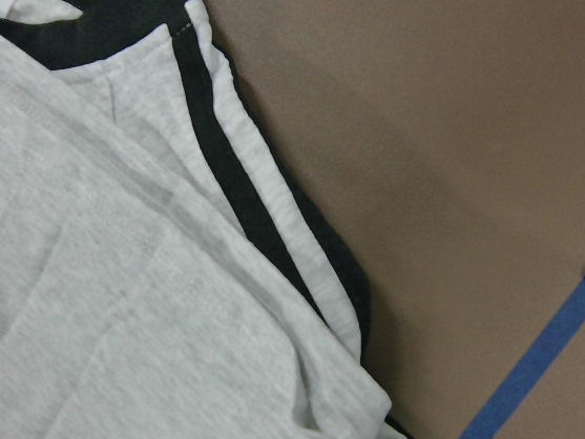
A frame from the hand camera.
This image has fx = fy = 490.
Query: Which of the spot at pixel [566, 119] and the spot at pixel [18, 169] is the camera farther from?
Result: Farther: the spot at pixel [18, 169]
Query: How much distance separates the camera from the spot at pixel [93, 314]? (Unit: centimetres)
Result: About 20.2cm.
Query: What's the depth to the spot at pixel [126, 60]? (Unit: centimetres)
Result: Roughly 20.0cm from the viewpoint.
